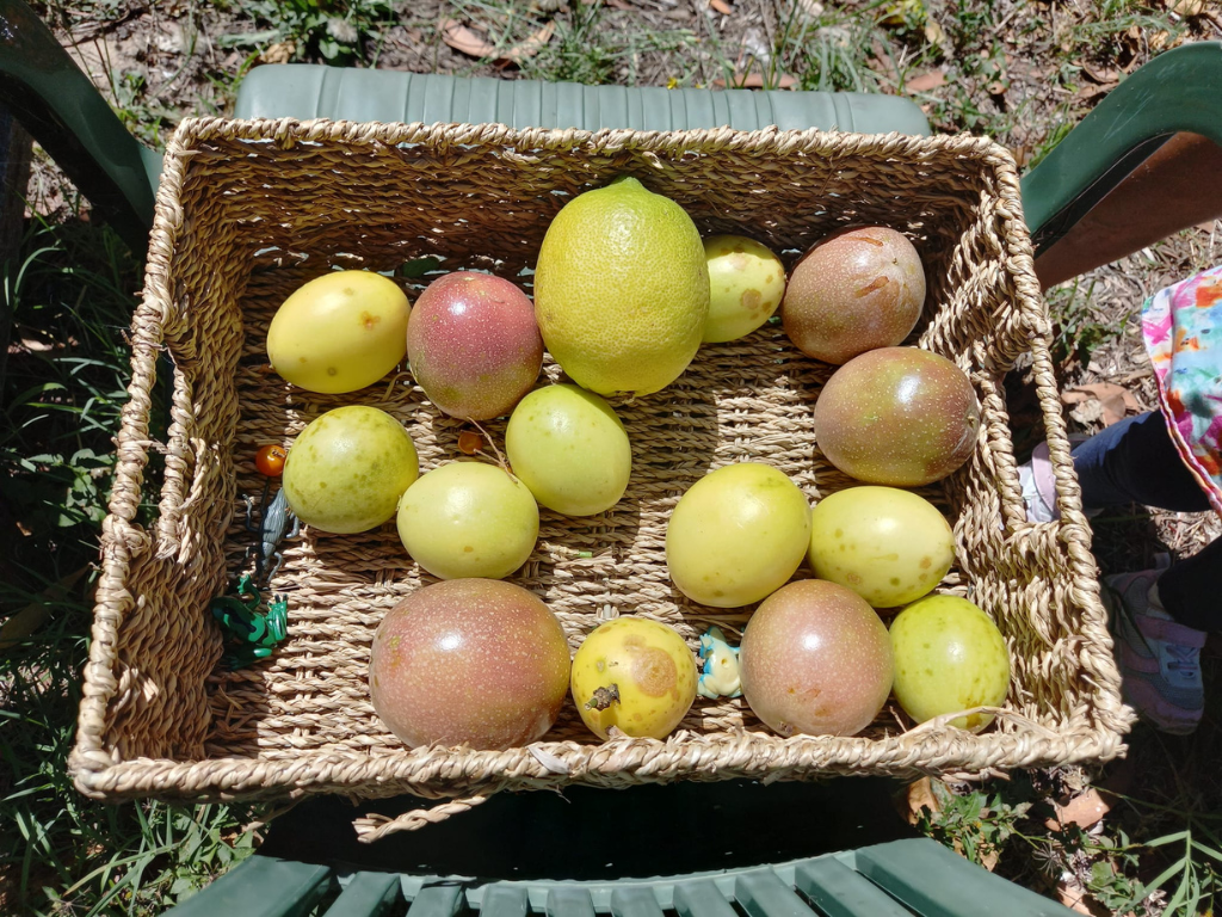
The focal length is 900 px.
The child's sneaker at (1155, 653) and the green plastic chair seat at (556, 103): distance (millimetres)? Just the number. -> 505
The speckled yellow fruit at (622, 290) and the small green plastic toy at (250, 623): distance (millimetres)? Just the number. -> 244
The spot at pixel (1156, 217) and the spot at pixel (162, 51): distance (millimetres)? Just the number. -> 689
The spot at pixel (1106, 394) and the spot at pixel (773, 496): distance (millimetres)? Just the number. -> 373
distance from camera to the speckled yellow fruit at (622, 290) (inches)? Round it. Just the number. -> 16
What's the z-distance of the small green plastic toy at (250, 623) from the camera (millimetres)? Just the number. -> 445
